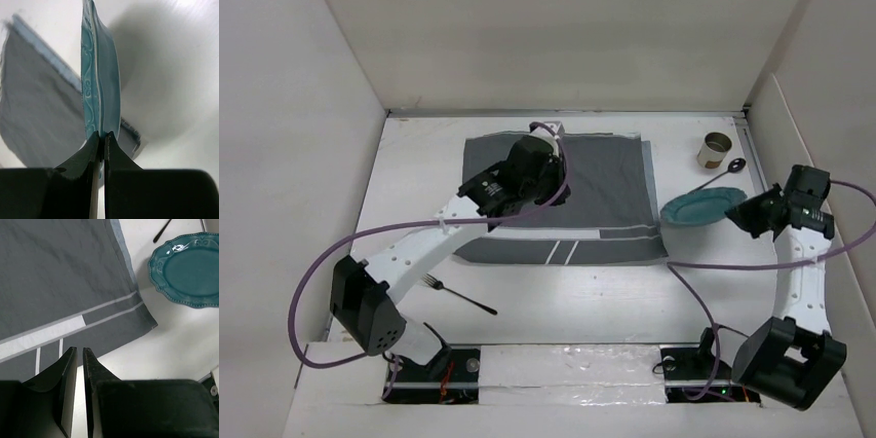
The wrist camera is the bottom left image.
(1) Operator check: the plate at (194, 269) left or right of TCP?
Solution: right
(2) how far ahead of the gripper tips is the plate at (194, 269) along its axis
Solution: approx. 10.2 inches
